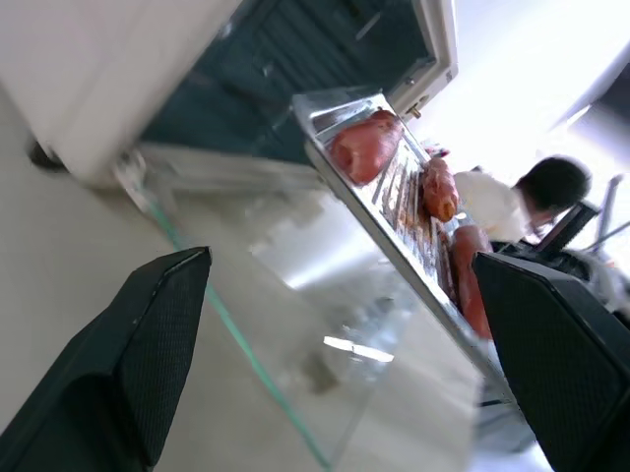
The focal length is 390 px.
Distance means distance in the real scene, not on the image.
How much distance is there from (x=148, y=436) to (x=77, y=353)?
1.9cm

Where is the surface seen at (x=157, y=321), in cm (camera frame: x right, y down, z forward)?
(-2.9, 1.5, 7.0)

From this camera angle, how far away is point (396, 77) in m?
0.40

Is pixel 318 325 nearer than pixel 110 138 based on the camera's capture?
No

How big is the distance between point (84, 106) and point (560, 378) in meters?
0.19

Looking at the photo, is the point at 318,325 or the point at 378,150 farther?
the point at 318,325

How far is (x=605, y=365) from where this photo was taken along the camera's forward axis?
2.34 inches

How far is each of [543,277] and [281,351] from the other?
0.18 metres

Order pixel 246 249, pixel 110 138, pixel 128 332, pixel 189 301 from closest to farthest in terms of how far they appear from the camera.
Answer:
pixel 128 332, pixel 189 301, pixel 110 138, pixel 246 249

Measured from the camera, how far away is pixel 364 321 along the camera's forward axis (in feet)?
1.08

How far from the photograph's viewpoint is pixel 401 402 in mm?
292

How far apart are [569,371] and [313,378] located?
188mm

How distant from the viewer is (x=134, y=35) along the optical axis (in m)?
0.15

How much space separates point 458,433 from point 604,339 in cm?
31.3

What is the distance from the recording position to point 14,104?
0.635 ft

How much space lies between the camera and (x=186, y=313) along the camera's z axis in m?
0.09

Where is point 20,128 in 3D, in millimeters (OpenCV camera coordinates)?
(-149, -56, 193)

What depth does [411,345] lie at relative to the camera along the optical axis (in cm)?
36.6

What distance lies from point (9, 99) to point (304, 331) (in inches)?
8.25

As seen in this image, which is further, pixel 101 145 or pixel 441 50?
pixel 441 50

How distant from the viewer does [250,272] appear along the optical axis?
0.843 feet

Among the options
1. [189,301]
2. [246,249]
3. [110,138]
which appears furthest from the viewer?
[246,249]

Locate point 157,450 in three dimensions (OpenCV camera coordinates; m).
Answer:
(-0.028, 0.039, 0.070)
